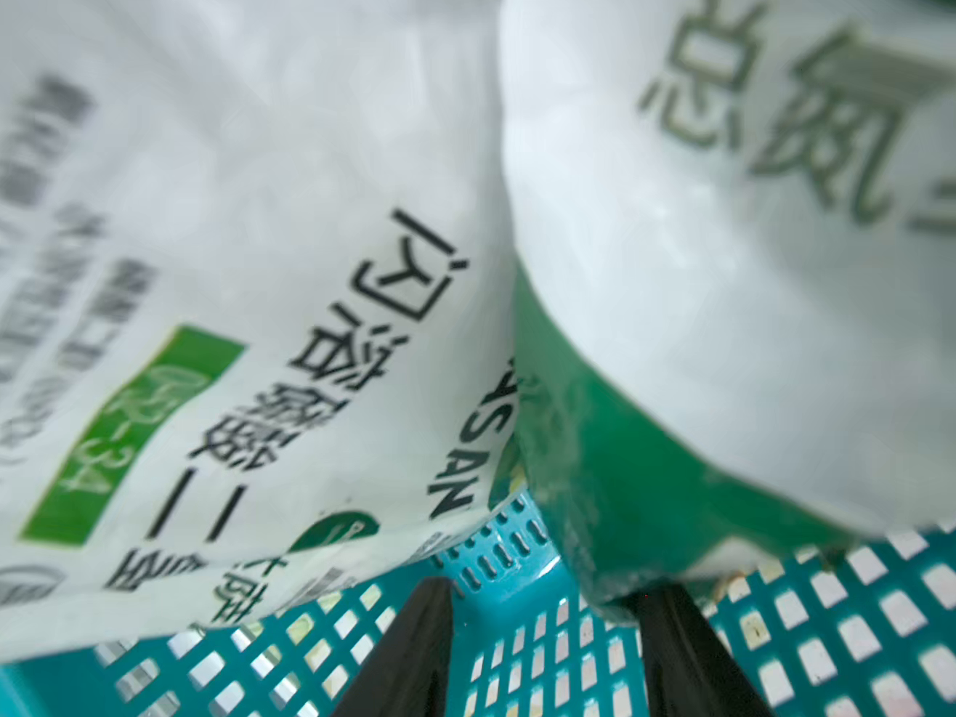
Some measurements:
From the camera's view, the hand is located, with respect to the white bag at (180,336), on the right.
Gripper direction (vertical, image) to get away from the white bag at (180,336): down.
